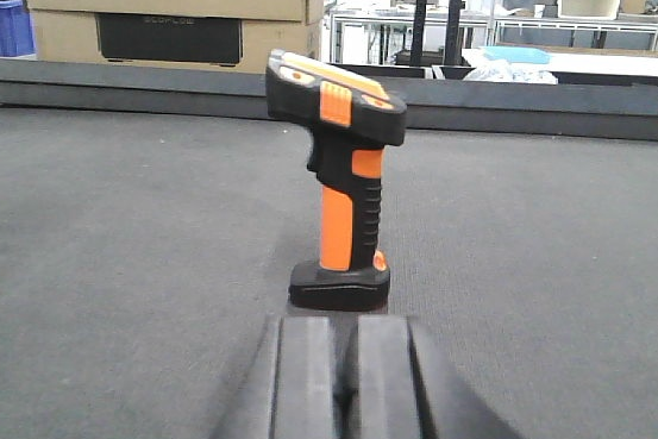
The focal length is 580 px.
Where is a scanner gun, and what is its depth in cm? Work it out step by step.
Position in the image: (343, 182)
Edge pixels: (336, 67), (336, 309)
Apparent span = 309 - 67 = 242 px
True span: about 18.2 cm
Depth = focal length * true span / apparent span = 580 * 18.2 / 242 = 43.6 cm
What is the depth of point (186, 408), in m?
0.345
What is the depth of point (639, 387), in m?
0.376
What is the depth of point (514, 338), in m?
0.424
